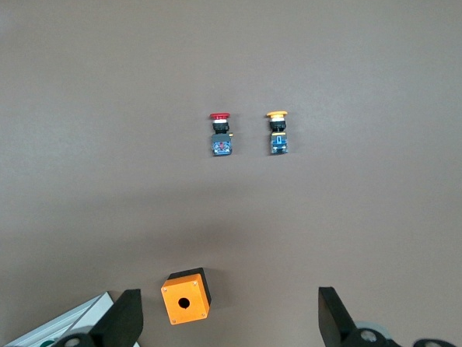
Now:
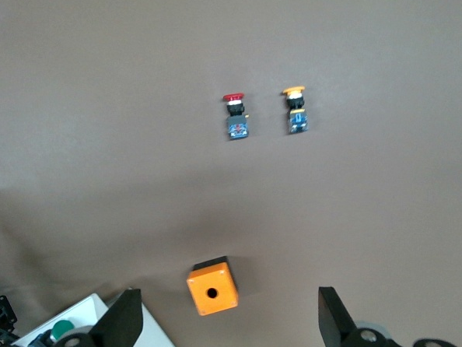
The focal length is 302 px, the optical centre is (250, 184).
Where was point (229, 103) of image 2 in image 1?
[214, 121]
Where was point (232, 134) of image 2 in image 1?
[216, 151]
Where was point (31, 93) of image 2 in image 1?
[30, 98]
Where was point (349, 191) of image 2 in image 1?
[325, 214]
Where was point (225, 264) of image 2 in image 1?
[199, 275]
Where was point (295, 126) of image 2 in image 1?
[275, 148]
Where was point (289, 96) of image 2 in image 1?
[272, 119]
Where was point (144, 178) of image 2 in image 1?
[129, 186]
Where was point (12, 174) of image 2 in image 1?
[3, 172]
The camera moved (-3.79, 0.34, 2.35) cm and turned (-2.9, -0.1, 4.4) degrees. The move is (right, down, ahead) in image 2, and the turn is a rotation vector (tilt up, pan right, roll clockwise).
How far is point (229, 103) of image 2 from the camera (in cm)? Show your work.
Same point in image 1: (214, 121)
Lens distortion: small
With the camera's turn undone = (214, 121) rotated by (2.9, 0.1, -4.4) degrees = (209, 108)
Shift in x = 209 − 229 = -20 px
Pixels from centre = 209 − 250 = -41 px
Depth = (focal length × move right − pixels from centre × move ahead) / shift = (302 × (-3.79) − (-41) × 2.35) / (-20) = (-1144.58 − (-96.35)) / (-20) = -1048.23 / (-20) = 52.4 cm
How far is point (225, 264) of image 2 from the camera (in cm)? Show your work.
Same point in image 1: (199, 275)
Lens distortion: small
With the camera's turn undone = (199, 275) rotated by (2.9, 0.1, -4.4) degrees = (207, 262)
Shift in x = 207 − 225 = -18 px
Pixels from centre = 207 − 250 = -43 px
Depth = (focal length × move right − pixels from centre × move ahead) / shift = (302 × (-3.79) − (-43) × 2.35) / (-18) = (-1144.58 − (-101.05)) / (-18) = -1043.53 / (-18) = 58.0 cm
